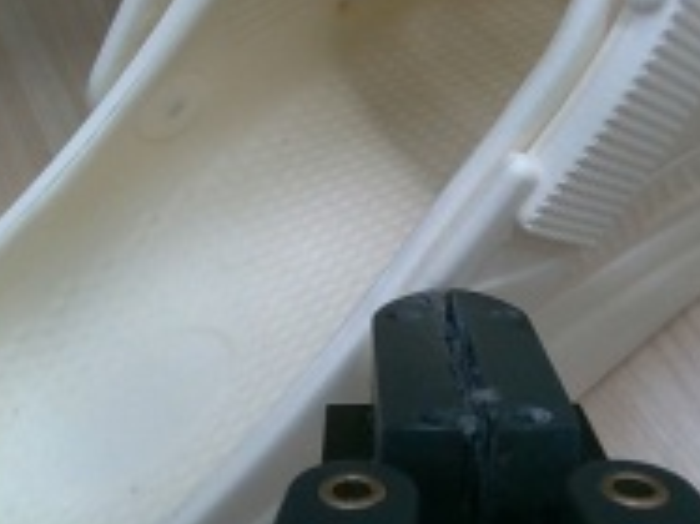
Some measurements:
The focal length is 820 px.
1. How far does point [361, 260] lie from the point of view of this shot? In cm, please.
Approximately 17.4 cm
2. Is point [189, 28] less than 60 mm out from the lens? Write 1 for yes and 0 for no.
0
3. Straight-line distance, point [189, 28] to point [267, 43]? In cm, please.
Approximately 2.1 cm
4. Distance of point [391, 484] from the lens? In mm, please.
Approximately 71 mm
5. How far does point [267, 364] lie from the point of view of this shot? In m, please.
Approximately 0.167 m
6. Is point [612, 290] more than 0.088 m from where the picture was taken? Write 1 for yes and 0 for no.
1
